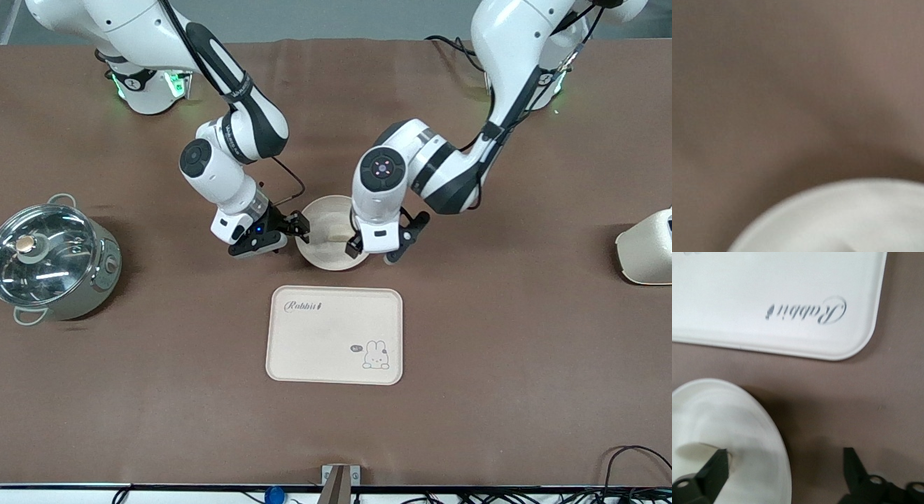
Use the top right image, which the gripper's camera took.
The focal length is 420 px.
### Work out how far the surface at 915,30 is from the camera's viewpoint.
That's 20.8cm.

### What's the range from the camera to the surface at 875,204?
22.6cm from the camera.

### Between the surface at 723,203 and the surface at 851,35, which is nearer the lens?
That would be the surface at 851,35.

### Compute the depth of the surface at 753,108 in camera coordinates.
23.6cm, roughly.

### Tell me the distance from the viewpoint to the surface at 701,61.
Looks like 23.8cm.

